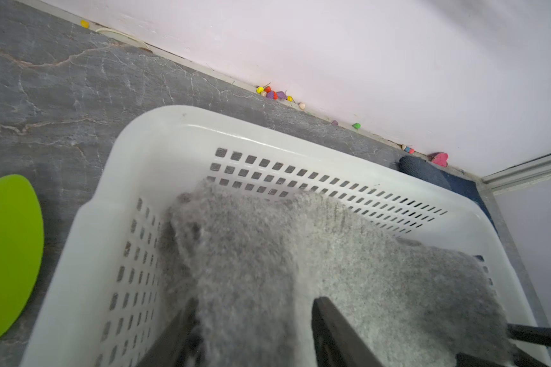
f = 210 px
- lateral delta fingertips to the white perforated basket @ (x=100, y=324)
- left: 2.3 inches
